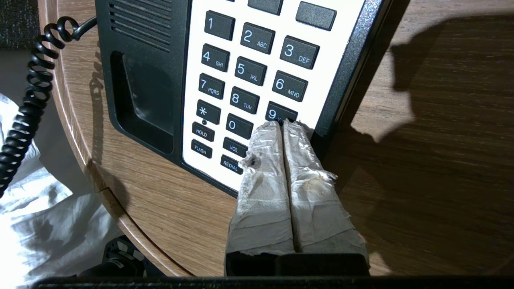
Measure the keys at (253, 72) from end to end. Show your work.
True span ≈ 1.4 cm
Edge pixels: (236, 66), (264, 76)
Span in the image = √((264 − 236)² + (76 − 66)²) = 30 px
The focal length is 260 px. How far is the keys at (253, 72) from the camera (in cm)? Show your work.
Distance = focal length × true span ÷ span in the image = 260 × 1.4 ÷ 30 = 12.1 cm
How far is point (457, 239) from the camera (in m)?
0.13
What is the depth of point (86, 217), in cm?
61.0
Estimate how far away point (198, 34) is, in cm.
12.1
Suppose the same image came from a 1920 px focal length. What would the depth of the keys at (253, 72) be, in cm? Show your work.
Distance = focal length × true span ÷ span in the image = 1920 × 1.4 ÷ 30 = 89.6 cm
